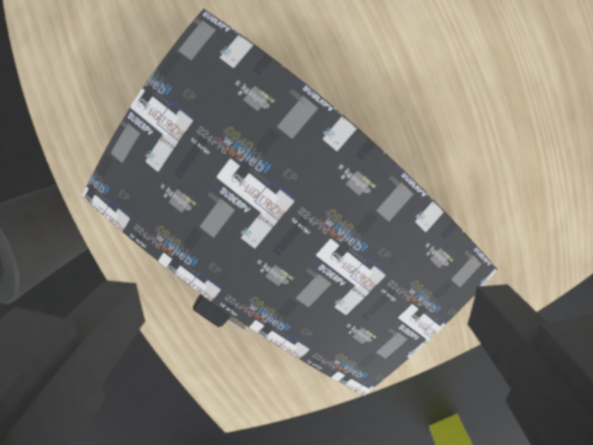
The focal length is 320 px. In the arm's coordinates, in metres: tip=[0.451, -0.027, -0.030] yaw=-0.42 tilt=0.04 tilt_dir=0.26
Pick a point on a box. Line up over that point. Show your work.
Box: at (283, 210)
Going straight down, the gripper lands at: (303, 234)
Offset right in the image ≈ -0.009 m
Offset up in the image ≈ 0.010 m
Image right, in the arm's axes = (cos(yaw), sin(yaw)) = (cos(-0.42), sin(-0.42)) = (0.913, -0.408)
Image up, in the arm's axes = (-sin(yaw), cos(yaw)) = (0.408, 0.913)
Move = offset right × image right + offset up × image up = -0.009 × (0.913, -0.408) + 0.010 × (0.408, 0.913) = (-0.004, 0.013) m
New position = tip + move = (0.451, -0.027) + (-0.004, 0.013) = (0.447, -0.014) m
Length of the move = √((-0.004)² + 0.013²) = 0.014 m
Lined up to begin with (within 0.02 m)? 0.014 < 0.02, so yes
